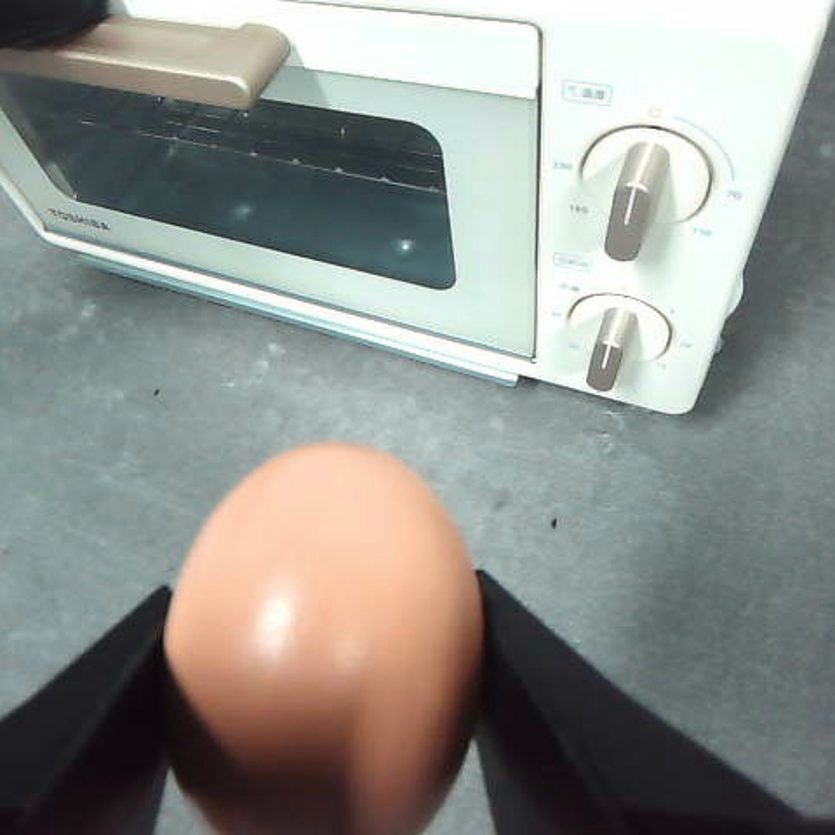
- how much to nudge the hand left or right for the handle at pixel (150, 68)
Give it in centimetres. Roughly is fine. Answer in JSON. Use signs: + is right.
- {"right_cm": -5}
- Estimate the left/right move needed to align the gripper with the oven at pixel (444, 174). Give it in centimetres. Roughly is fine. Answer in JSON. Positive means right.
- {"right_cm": 4}
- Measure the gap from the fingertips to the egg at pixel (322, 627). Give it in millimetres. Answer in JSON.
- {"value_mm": 36}
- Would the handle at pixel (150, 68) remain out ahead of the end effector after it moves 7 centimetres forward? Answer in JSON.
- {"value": true}
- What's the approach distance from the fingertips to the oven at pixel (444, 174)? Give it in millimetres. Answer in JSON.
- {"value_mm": 186}
